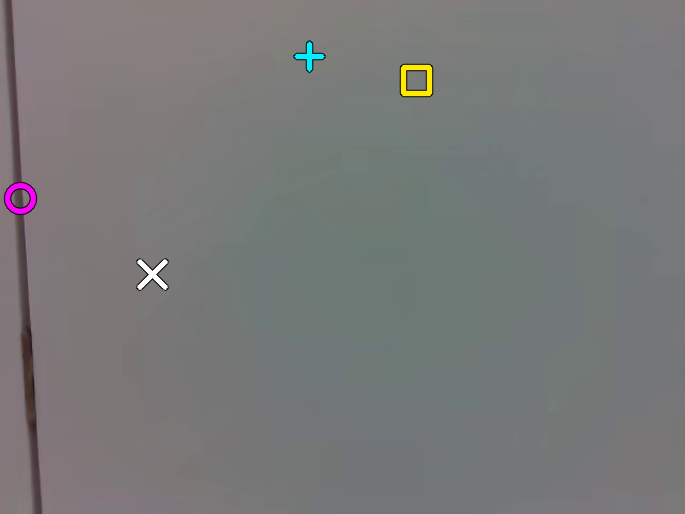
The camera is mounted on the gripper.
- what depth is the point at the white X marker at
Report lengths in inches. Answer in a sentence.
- The depth of the point at the white X marker is 12.3 inches.
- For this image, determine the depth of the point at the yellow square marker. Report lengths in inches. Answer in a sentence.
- The distance from the camera to the point at the yellow square marker is 12.0 inches.
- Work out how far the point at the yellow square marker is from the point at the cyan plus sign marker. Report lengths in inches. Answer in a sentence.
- The Euclidean distance from the point at the yellow square marker to the point at the cyan plus sign marker measures 2.0 inches.
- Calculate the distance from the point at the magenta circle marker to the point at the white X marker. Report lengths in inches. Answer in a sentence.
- The distance separating the point at the magenta circle marker and the point at the white X marker is roughly 2.8 inches.
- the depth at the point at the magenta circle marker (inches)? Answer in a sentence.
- Measured from the camera, the point at the magenta circle marker is 12.1 inches away.
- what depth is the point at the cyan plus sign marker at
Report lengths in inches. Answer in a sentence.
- From the lens, the point at the cyan plus sign marker is about 12.0 inches away.
